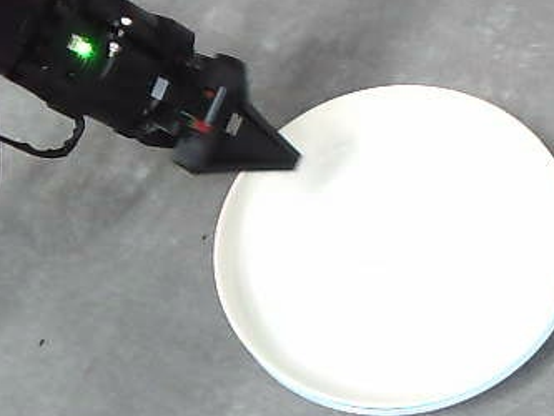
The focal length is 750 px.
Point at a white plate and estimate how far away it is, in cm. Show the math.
Location: (393, 275)
Endpoints: (273, 376), (523, 125)
Apparent span = √((523 − 273)² + (376 − 125)²) = 354 px
Actual span ≈ 20.6 cm
Depth = focal length × actual span ÷ apparent span = 750 × 20.6 ÷ 354 = 43.6 cm
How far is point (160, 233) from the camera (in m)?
0.495
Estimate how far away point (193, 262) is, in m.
0.479
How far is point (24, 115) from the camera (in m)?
0.580
